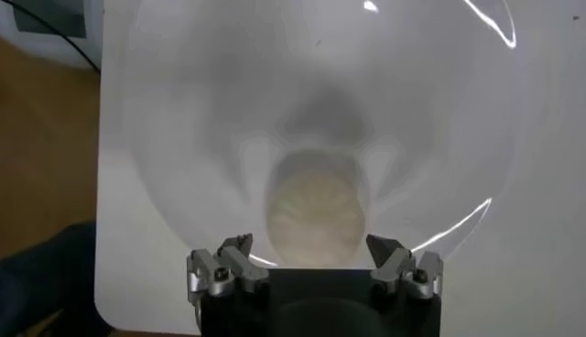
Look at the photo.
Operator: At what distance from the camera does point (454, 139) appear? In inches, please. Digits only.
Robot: 10
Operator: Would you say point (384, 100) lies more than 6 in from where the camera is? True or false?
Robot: True.
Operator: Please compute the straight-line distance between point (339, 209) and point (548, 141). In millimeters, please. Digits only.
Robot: 203
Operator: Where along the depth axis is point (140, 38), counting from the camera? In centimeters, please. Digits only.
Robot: 23
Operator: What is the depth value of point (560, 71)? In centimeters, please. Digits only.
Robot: 27
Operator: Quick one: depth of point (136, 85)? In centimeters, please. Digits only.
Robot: 23
